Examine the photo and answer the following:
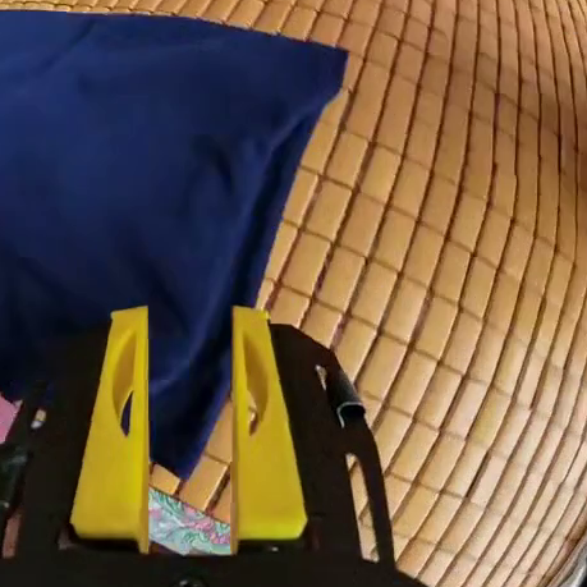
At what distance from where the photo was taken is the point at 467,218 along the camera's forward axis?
0.279 meters

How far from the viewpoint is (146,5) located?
284 mm

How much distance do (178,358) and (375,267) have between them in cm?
15.4

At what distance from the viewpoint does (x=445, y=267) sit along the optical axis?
0.273 m

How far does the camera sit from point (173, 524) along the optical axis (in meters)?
0.236

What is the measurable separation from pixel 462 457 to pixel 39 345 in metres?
0.344

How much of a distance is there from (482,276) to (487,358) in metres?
0.063

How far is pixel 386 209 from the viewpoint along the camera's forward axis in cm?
27.5

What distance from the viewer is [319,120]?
0.904 feet

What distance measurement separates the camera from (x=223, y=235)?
242mm

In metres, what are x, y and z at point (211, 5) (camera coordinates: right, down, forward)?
(-0.061, -0.289, 0.290)

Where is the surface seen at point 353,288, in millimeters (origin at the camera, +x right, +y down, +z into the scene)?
(44, -4, 263)

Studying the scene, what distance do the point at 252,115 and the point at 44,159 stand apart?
0.177 m

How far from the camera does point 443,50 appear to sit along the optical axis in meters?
0.306

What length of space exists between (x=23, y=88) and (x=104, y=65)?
0.086m

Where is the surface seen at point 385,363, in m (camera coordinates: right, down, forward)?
(0.068, 0.049, 0.259)

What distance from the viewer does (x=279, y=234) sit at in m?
0.261

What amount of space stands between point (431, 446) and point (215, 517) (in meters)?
0.173
